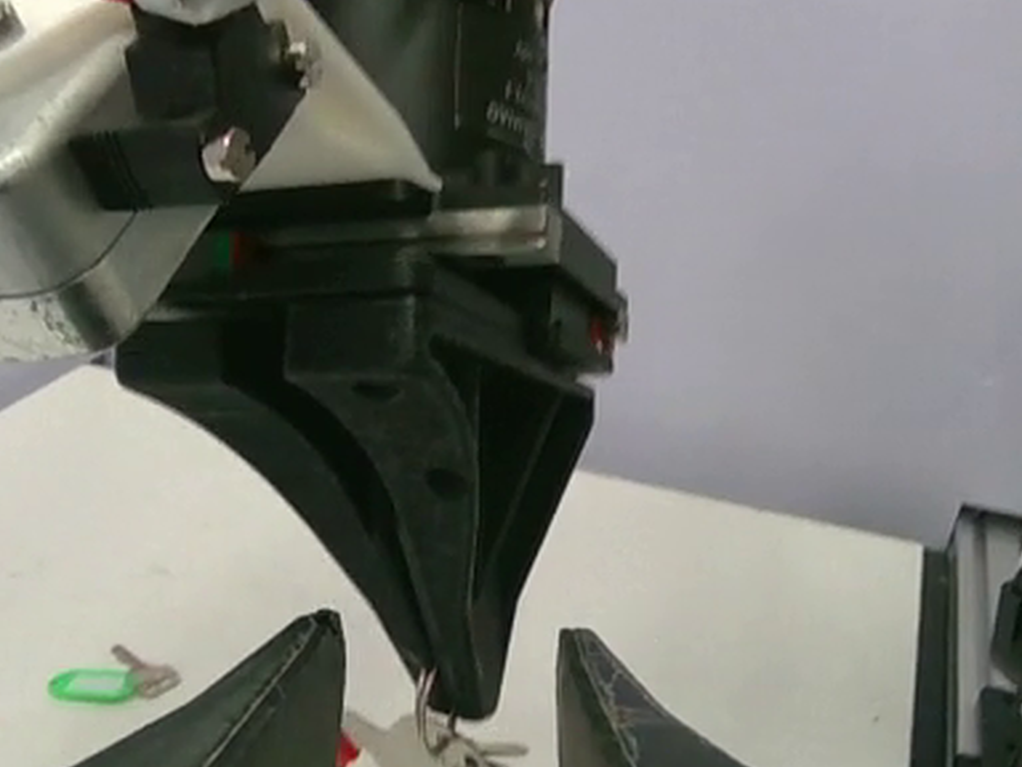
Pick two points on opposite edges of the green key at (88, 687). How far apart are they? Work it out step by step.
Real size ≈ 4.8 cm
Endpoints: (49, 687), (137, 687)
Size in pixels = 137 - 49 = 88 px
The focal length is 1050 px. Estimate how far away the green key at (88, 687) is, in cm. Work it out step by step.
Distance = focal length · real size / size in pixels = 1050 · 4.8 / 88 = 57.3 cm
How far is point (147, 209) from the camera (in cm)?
10.8
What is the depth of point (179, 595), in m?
0.642
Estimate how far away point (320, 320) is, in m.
0.153
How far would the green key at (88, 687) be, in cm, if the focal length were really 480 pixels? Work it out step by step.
Distance = focal length · real size / size in pixels = 480 · 4.8 / 88 = 26.2 cm
